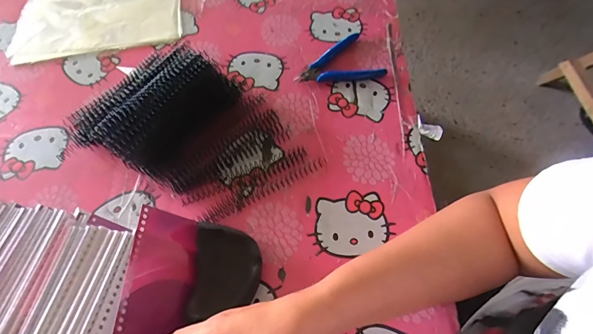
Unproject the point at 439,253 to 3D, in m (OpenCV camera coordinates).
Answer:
(0.120, 0.072, 0.283)

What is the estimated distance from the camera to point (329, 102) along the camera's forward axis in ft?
1.485

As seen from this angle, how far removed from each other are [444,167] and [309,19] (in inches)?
41.12

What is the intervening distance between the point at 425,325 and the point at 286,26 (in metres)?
0.439

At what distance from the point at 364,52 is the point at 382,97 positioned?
8.2 cm

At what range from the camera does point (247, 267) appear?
1.103ft

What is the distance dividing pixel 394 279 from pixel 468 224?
0.310ft

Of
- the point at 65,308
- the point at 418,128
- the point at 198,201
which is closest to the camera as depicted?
the point at 65,308

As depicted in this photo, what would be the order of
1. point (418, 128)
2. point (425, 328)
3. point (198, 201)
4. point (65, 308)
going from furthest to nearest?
1. point (418, 128)
2. point (198, 201)
3. point (425, 328)
4. point (65, 308)

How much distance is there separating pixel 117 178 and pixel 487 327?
1.485 ft

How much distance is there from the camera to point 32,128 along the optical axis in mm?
449

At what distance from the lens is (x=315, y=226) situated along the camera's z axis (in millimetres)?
375

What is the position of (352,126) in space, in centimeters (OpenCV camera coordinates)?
(7.2, -5.2, 43.5)

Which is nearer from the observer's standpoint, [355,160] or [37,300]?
[37,300]

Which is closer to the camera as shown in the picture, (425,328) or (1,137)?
(425,328)

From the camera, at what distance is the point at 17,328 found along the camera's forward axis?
27.1 centimetres

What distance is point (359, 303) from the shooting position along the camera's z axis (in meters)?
0.252

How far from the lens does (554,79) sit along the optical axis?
57.79 inches

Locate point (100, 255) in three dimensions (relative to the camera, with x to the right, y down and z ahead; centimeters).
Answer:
(-17.4, 7.9, 30.1)

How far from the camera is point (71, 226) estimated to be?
30.8 centimetres

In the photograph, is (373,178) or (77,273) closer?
(77,273)

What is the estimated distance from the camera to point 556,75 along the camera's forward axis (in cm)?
145.5

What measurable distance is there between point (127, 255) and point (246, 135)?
0.632ft
